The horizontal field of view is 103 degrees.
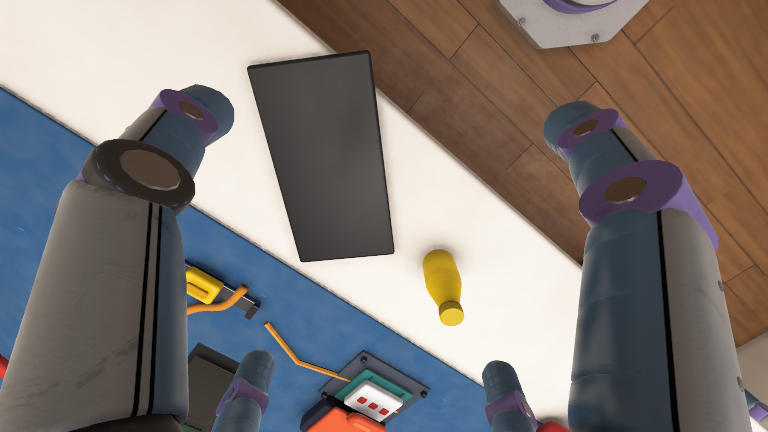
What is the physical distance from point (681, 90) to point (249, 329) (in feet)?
5.07

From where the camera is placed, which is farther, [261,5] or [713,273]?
[261,5]

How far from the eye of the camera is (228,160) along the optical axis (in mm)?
453

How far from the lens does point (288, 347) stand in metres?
0.60

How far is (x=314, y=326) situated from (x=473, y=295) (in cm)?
29.9

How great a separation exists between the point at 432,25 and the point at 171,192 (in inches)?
45.18

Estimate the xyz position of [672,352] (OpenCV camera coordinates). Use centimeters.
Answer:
(4.4, 2.1, 4.8)

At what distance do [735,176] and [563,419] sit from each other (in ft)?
4.17

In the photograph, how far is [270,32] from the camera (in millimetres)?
382

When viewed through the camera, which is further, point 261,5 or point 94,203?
point 261,5

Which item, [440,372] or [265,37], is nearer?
[265,37]

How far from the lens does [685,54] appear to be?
1.04 meters

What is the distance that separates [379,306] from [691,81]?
1352 mm

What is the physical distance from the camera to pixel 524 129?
1157mm

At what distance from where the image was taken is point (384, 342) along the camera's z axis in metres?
0.59

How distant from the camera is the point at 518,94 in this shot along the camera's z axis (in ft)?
3.62

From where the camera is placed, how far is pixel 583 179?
9.2 centimetres

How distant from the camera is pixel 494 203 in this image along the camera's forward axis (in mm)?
476

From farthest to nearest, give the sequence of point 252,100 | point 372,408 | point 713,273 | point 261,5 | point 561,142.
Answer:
point 372,408 → point 252,100 → point 261,5 → point 561,142 → point 713,273

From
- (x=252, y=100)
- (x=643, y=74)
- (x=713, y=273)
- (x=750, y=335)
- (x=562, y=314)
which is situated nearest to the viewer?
(x=713, y=273)

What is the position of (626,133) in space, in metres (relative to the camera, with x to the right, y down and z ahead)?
(0.073, -0.025, 0.093)

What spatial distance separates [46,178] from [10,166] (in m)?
0.05

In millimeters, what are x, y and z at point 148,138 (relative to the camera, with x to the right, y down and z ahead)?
(-64, -21, 84)
